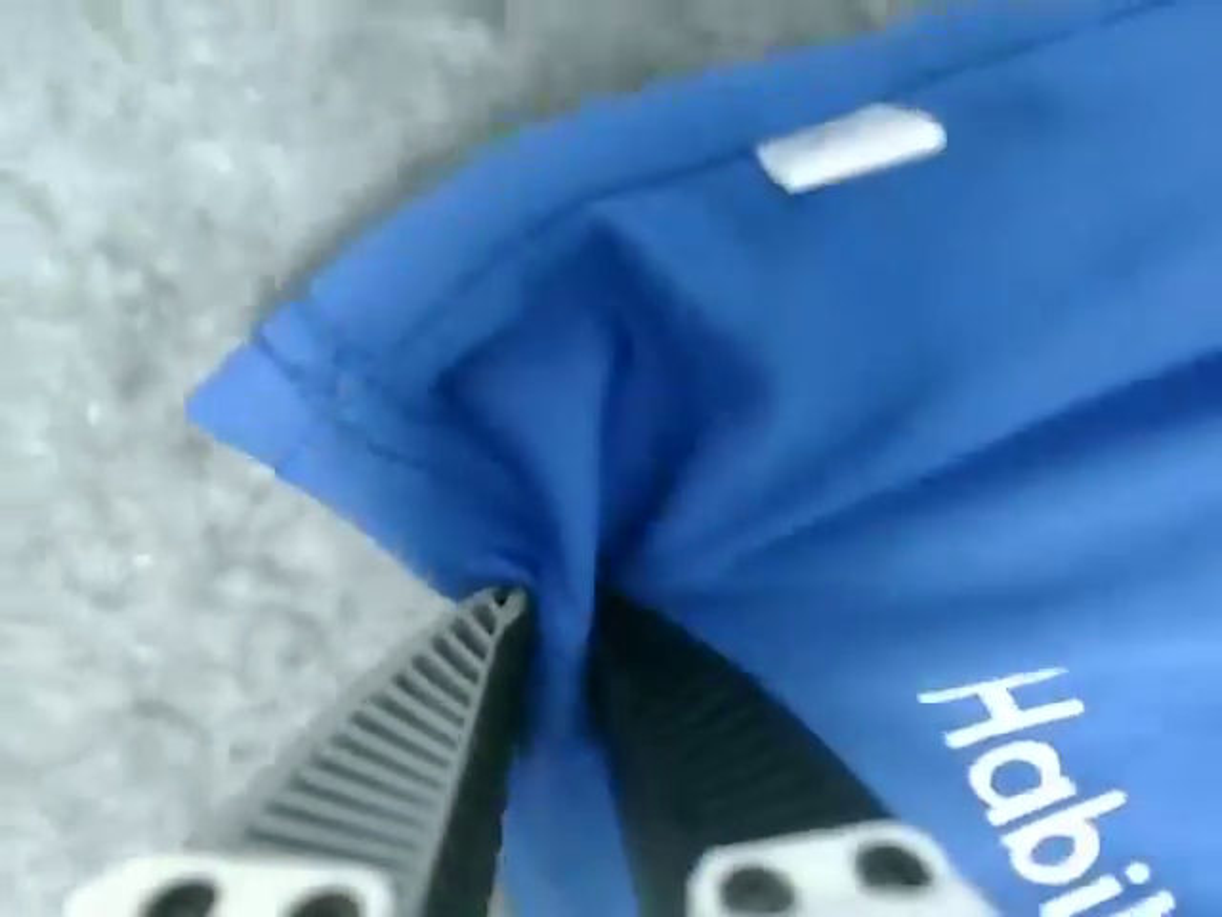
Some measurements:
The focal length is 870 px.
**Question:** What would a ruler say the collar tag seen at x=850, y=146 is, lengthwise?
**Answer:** 2 cm

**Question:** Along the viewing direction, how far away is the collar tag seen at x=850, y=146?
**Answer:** 12 cm

